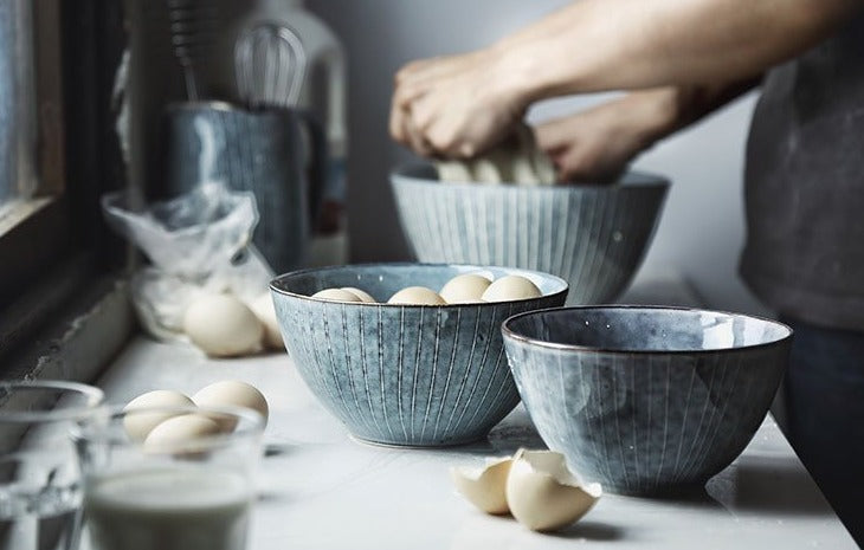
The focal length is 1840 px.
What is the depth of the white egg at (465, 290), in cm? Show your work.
Edges: (442, 288), (488, 286)
Actual size ≈ 2.8 cm
Size in the image = √((488 - 442)² + (288 - 286)²) = 46 px
Depth = focal length · actual size / size in the image = 1840 · 2.8 / 46 = 112.0 cm
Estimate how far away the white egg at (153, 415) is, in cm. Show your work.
Edges: (128, 435), (187, 395)
Actual size ≈ 3.7 cm
Size in the image = √((187 - 128)² + (435 - 395)²) = 71 px
Depth = focal length · actual size / size in the image = 1840 · 3.7 / 71 = 95.9 cm
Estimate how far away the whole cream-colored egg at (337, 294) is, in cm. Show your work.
Edges: (312, 297), (361, 298)
Actual size ≈ 2.8 cm
Size in the image = √((361 - 312)² + (298 - 297)²) = 49 px
Depth = focal length · actual size / size in the image = 1840 · 2.8 / 49 = 105.1 cm
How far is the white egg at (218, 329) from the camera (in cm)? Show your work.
Edges: (183, 328), (264, 328)
Actual size ≈ 5.8 cm
Size in the image = 264 - 183 = 81 px
Depth = focal length · actual size / size in the image = 1840 · 5.8 / 81 = 131.8 cm
